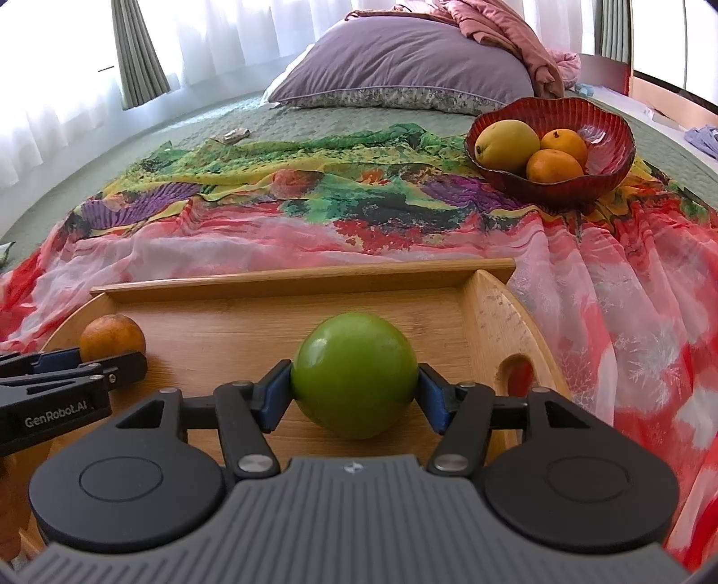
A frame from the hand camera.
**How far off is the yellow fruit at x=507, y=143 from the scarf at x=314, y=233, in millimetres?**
Approximately 231 millimetres.

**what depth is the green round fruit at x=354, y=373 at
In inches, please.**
Approximately 4.4 inches.

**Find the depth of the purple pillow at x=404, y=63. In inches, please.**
Approximately 24.1 inches.

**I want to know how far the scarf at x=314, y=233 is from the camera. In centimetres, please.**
Approximately 30.6 centimetres.

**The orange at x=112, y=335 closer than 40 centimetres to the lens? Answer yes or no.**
Yes.

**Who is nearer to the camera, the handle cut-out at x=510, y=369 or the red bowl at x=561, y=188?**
The handle cut-out.

